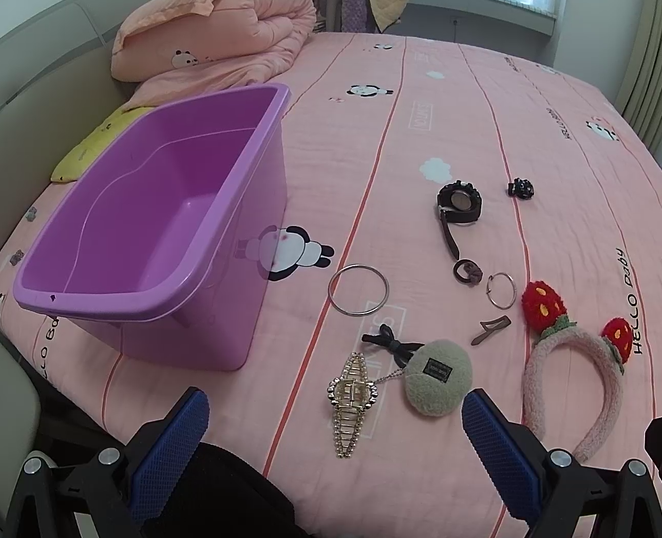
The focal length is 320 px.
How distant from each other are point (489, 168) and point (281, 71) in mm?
799

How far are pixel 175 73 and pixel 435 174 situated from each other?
36.45 inches

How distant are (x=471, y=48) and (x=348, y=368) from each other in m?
1.559

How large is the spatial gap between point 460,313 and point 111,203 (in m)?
0.479

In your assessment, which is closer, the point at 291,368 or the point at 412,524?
the point at 412,524

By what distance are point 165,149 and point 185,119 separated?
0.065m

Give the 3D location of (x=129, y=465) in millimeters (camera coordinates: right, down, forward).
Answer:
(-54, 50, 58)

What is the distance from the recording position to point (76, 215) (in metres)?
0.291

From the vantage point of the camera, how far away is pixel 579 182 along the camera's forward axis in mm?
495

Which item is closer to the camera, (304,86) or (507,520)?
(507,520)

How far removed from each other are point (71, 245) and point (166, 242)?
18.8cm

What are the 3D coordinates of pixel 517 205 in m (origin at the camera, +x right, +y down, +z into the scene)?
(0.312, -0.114, 0.458)

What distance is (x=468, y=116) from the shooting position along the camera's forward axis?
25.75 inches

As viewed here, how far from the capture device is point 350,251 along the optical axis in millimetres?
418

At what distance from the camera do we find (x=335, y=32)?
1309 millimetres

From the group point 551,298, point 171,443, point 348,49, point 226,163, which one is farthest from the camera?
point 348,49

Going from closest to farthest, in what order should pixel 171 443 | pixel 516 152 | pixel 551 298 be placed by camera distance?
pixel 171 443 → pixel 551 298 → pixel 516 152

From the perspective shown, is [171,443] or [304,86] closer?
[171,443]

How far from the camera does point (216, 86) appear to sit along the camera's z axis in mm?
853

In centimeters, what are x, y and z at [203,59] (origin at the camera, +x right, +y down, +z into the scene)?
(-41.6, -70.2, 80.7)

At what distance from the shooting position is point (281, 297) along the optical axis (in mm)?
385

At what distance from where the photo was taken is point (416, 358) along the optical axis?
0.946 ft

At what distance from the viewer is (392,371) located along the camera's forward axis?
1.033 feet
